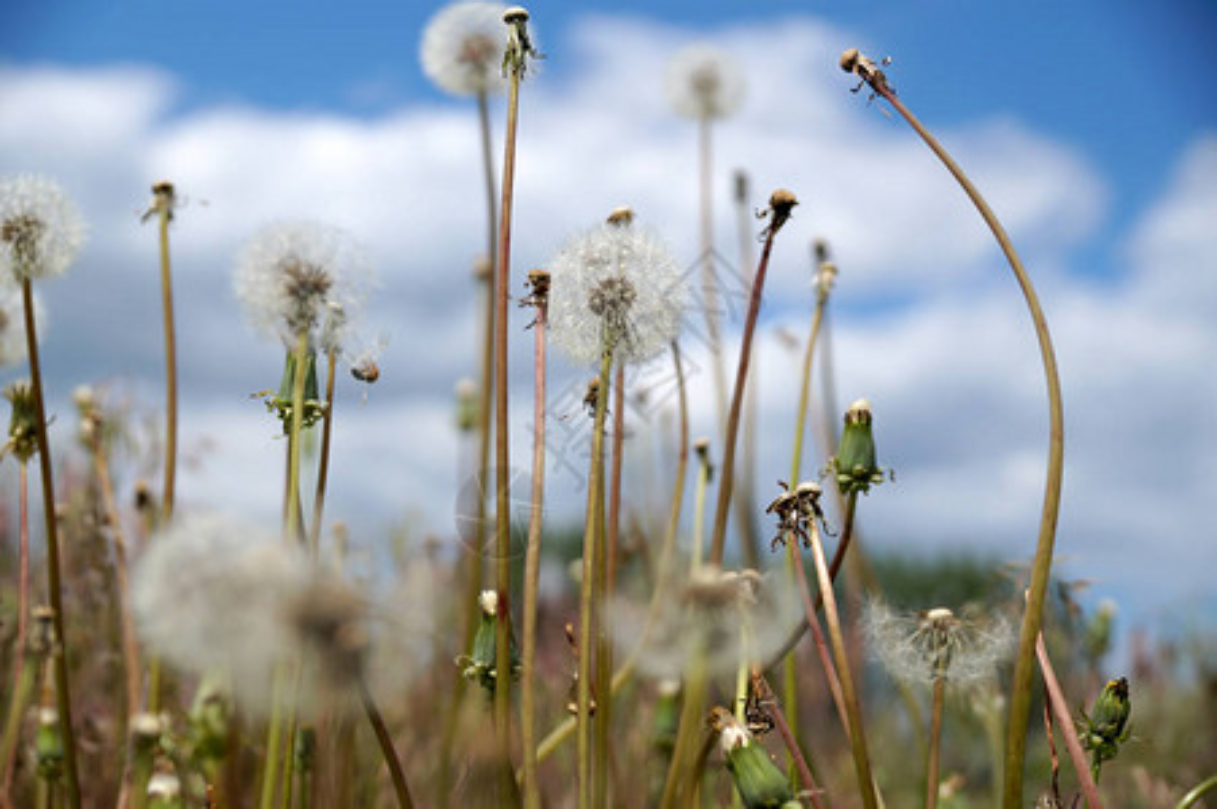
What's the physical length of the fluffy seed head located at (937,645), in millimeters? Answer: 47
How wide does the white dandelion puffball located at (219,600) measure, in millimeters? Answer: 44
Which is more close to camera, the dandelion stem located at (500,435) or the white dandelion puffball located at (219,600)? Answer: white dandelion puffball
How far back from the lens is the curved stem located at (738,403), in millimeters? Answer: 563
